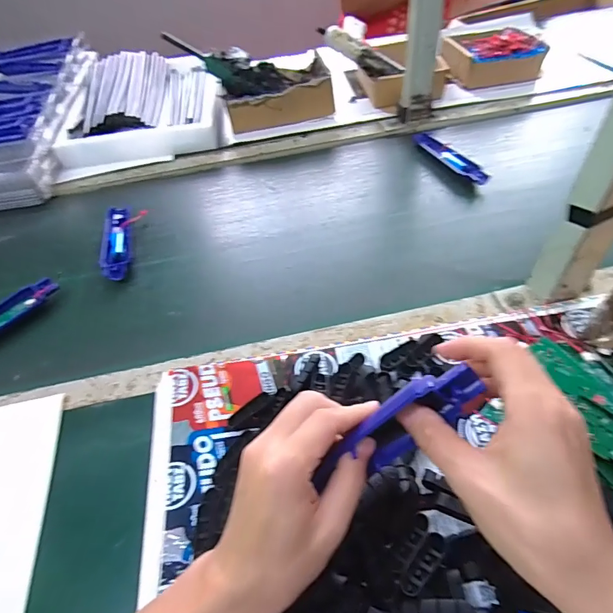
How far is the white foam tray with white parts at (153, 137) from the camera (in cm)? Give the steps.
Edge pixels: (53, 146), (223, 119)
Real size ~ 35.5 cm
Size in the image = sqrt((223 - 53)**2 + (146 - 119)**2) = 172 px
Focal length ~ 420 px
Distance from the camera = focal length * real size / size in the image = 420 * 35.5 / 172 = 86.7 cm
